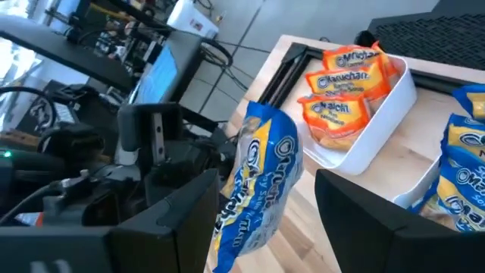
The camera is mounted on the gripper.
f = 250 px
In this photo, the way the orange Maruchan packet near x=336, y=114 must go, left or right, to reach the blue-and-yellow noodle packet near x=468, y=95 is right.
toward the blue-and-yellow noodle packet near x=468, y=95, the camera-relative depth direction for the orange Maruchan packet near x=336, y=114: closer
